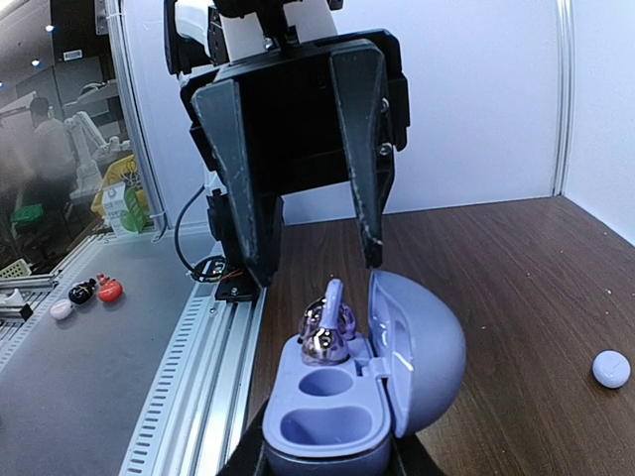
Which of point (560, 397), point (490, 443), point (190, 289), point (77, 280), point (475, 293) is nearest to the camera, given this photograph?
point (490, 443)

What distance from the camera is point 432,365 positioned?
0.219 feet

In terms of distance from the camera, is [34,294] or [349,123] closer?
[349,123]

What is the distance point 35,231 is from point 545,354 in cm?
360.6

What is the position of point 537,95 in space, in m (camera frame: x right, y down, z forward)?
(0.508, -0.331, 0.635)

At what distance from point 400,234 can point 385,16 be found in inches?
17.28

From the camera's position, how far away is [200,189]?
2.381 feet

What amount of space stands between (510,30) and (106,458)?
1000 millimetres

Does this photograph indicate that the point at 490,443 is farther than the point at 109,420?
No

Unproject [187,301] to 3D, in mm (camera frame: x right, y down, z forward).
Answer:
(-215, 105, 501)

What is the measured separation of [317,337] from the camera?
0.297 feet

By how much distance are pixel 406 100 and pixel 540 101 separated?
2.383 feet

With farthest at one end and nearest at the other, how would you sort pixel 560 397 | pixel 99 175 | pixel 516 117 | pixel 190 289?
1. pixel 99 175
2. pixel 516 117
3. pixel 190 289
4. pixel 560 397

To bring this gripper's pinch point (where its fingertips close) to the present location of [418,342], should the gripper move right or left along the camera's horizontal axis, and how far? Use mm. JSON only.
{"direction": "right", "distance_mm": 20}

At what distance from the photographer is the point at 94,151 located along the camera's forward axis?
1.066 metres

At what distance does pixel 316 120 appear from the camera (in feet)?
0.475

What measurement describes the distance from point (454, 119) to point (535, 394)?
57.6cm

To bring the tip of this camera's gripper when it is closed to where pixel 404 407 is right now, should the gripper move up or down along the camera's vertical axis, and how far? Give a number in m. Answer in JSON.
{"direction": "up", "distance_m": 0.017}

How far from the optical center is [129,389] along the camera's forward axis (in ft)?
1.130

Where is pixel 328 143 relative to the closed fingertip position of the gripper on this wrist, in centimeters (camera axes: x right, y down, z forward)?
(0.2, -9.8, 6.1)

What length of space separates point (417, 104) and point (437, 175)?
0.167 m

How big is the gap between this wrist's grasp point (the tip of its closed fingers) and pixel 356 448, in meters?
0.035

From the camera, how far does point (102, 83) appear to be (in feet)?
2.150

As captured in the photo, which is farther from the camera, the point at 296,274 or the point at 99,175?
the point at 99,175

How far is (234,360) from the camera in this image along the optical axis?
38.5cm

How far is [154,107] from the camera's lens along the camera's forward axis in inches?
25.17

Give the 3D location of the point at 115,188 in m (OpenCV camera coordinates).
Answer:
(-0.511, -0.116, 0.721)
